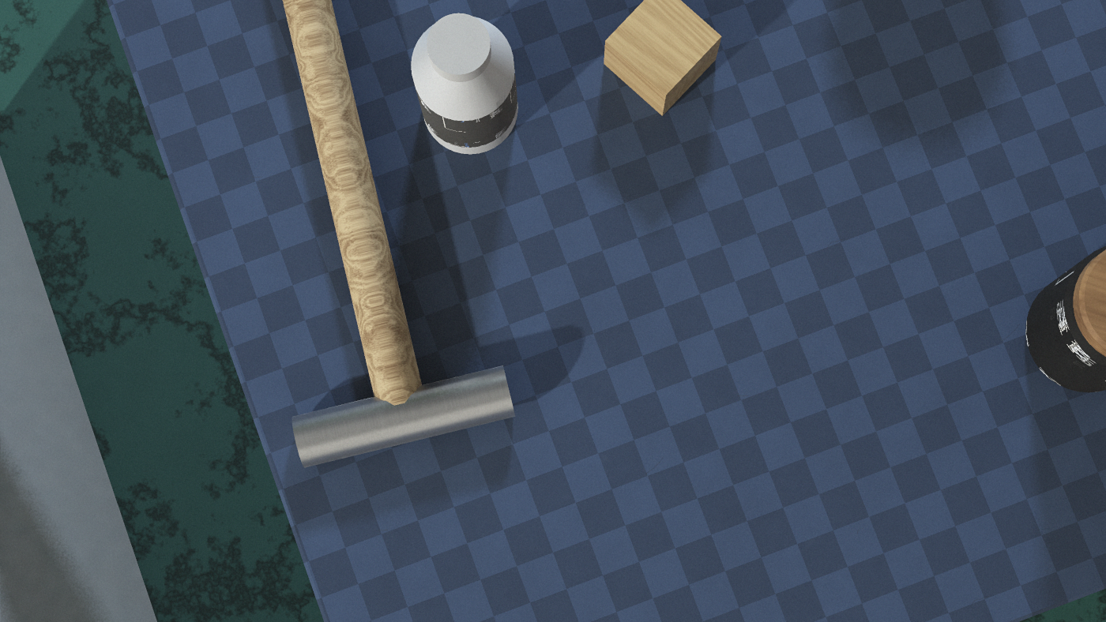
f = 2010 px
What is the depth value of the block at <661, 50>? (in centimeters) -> 102.3 cm.
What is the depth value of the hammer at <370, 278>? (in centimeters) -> 102.2 cm.
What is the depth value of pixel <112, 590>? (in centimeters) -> 160.2 cm.
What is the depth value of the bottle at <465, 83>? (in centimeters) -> 96.0 cm.
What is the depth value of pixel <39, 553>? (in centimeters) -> 141.2 cm.
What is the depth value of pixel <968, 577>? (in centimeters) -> 102.1 cm.
